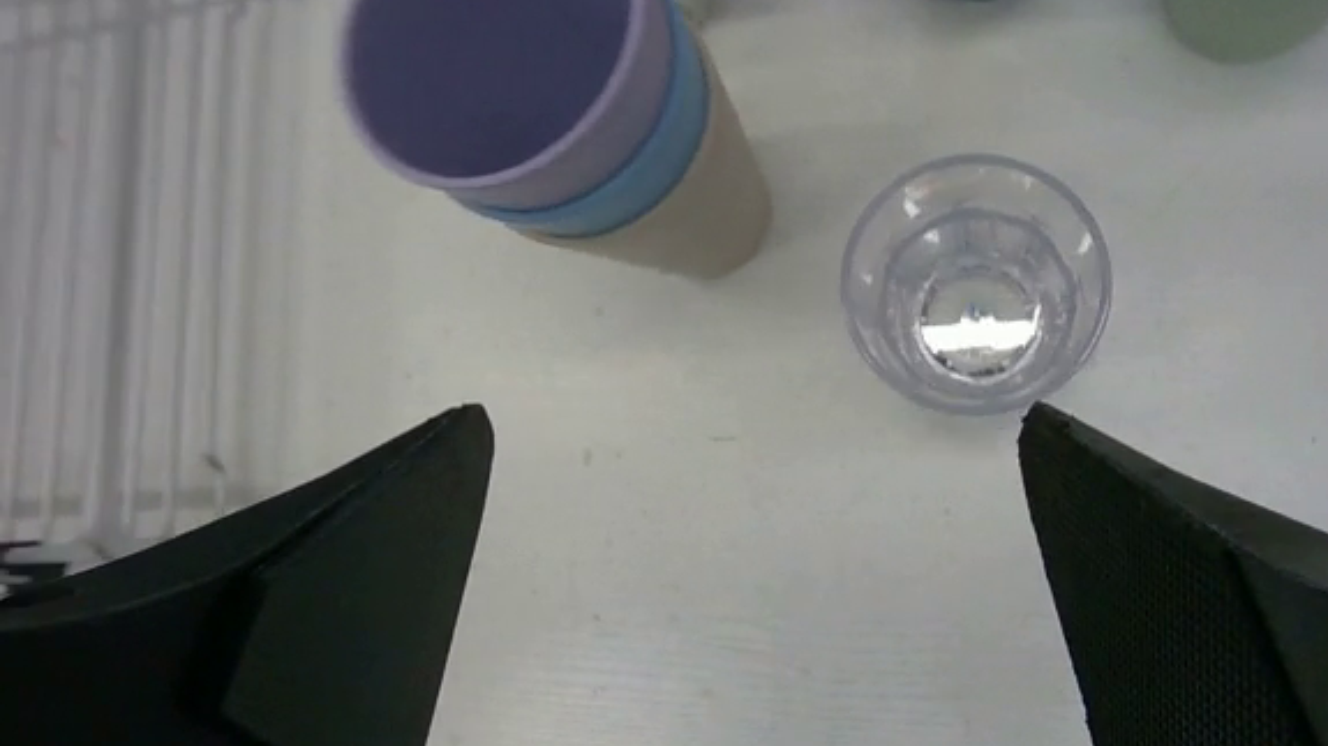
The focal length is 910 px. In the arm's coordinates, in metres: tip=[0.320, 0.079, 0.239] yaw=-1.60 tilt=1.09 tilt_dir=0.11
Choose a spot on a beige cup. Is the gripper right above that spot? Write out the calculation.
Beige cup: at (705, 232)
Where the gripper would land: (906, 446)
Error right in the picture ~ -0.060 m
Error up in the picture ~ 0.073 m
Picture right, in the arm's axes = (cos(yaw), sin(yaw)) = (cos(-1.60), sin(-1.60)) = (-0.029, -1.000)
Picture up, in the arm's axes = (-sin(yaw), cos(yaw)) = (1.000, -0.029)
Move = error right * picture right + error up * picture up = -0.060 * (-0.029, -1.000) + 0.073 * (1.000, -0.029) = (0.075, 0.058) m
New position = tip + move = (0.320, 0.079) + (0.075, 0.058) = (0.395, 0.137) m
Distance to move = sqrt(0.075**2 + 0.058**2) = 0.095 m
Lined up (within 0.02 m)? 0.095 >= 0.02, so no
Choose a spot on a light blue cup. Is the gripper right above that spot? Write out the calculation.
Light blue cup: at (643, 181)
Where the gripper would land: (906, 446)
Error right in the picture ~ -0.054 m
Error up in the picture ~ 0.068 m
Picture right, in the arm's axes = (cos(yaw), sin(yaw)) = (cos(-1.60), sin(-1.60)) = (-0.029, -1.000)
Picture up, in the arm's axes = (-sin(yaw), cos(yaw)) = (1.000, -0.029)
Move = error right * picture right + error up * picture up = -0.054 * (-0.029, -1.000) + 0.068 * (1.000, -0.029) = (0.070, 0.052) m
New position = tip + move = (0.320, 0.079) + (0.070, 0.052) = (0.390, 0.131) m
Distance to move = sqrt(0.070**2 + 0.052**2) = 0.087 m
Lined up (within 0.02 m)? 0.087 >= 0.02, so no
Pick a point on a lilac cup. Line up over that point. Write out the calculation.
Lilac cup: at (511, 38)
Where the gripper would land: (906, 446)
Error right in the picture ~ -0.105 m
Error up in the picture ~ 0.125 m
Picture right, in the arm's axes = (cos(yaw), sin(yaw)) = (cos(-1.60), sin(-1.60)) = (-0.029, -1.000)
Picture up, in the arm's axes = (-sin(yaw), cos(yaw)) = (1.000, -0.029)
Move = error right * picture right + error up * picture up = -0.105 * (-0.029, -1.000) + 0.125 * (1.000, -0.029) = (0.128, 0.101) m
New position = tip + move = (0.320, 0.079) + (0.128, 0.101) = (0.448, 0.180) m
Distance to move = sqrt(0.128**2 + 0.101**2) = 0.163 m
Already lined up (within 0.02 m)? 0.163 >= 0.02, so no
